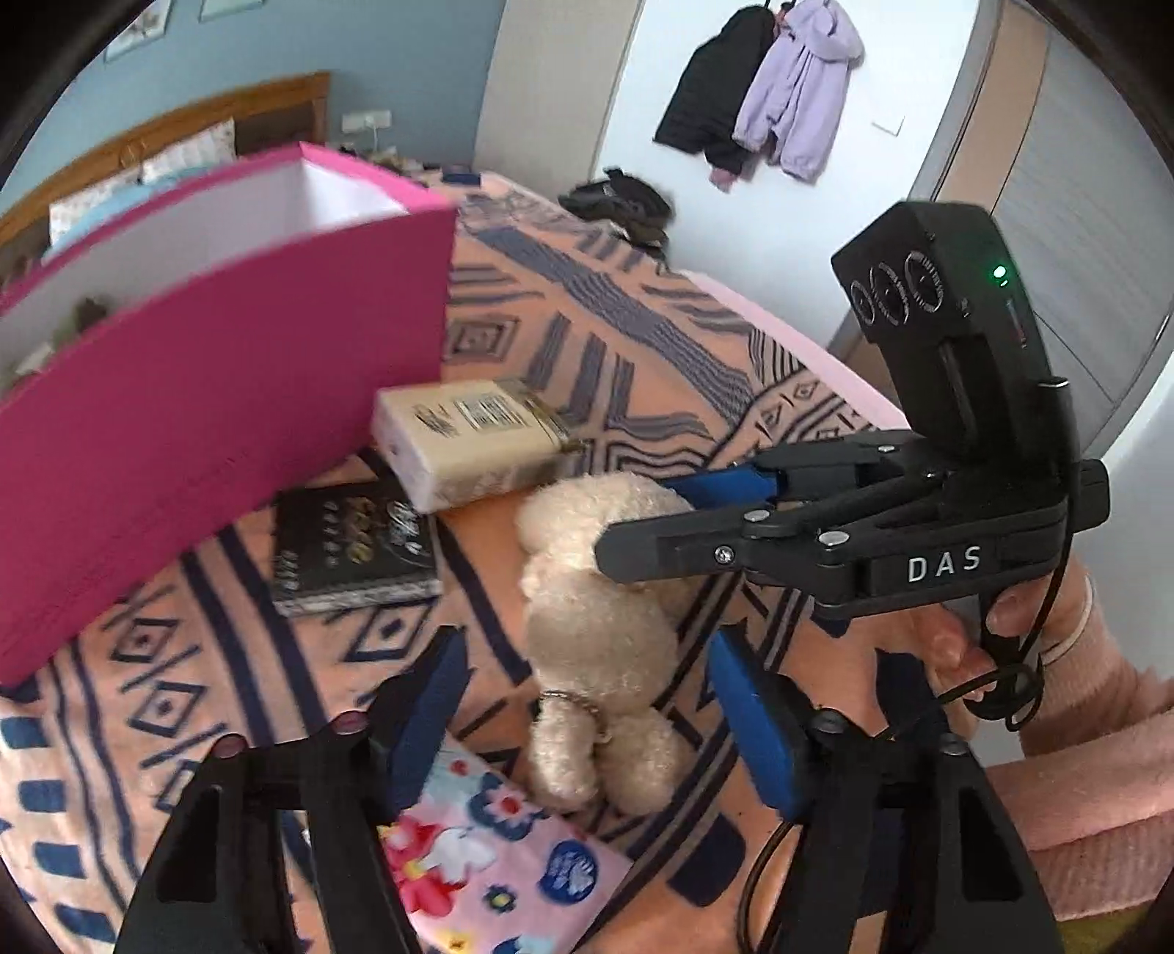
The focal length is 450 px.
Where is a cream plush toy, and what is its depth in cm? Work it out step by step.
Location: (595, 617)
Edge pixels: (524, 644), (678, 644)
Span in the image = 678 - 524 = 154 px
Actual span ~ 4.9 cm
Depth = focal length * actual span / span in the image = 450 * 4.9 / 154 = 14.3 cm
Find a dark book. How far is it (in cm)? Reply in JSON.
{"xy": [353, 551], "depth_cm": 14.1}
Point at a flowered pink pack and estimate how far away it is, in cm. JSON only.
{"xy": [485, 852], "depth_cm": 8.9}
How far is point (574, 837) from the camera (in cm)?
9.9
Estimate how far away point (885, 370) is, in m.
1.157
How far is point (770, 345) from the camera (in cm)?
34.4
